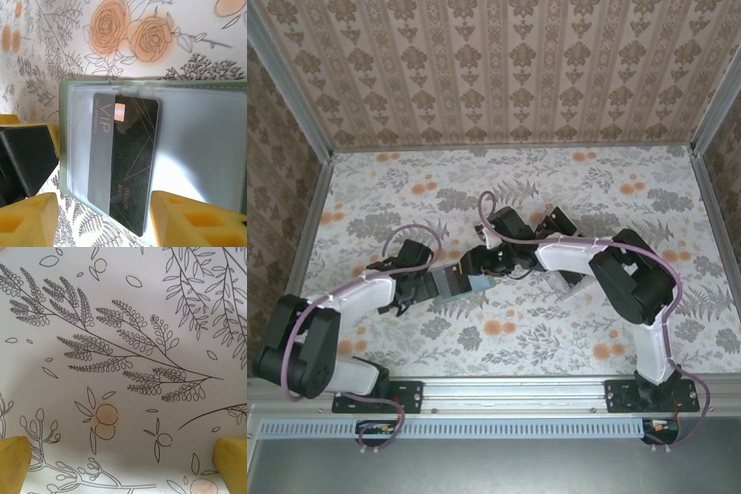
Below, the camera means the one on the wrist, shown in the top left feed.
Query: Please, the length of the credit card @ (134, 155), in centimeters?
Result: 9.0 cm
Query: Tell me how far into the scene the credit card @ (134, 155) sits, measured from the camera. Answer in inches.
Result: 5.2 in
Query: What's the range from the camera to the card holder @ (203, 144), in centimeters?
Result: 10.2 cm
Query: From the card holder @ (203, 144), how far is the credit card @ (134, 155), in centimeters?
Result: 4.3 cm
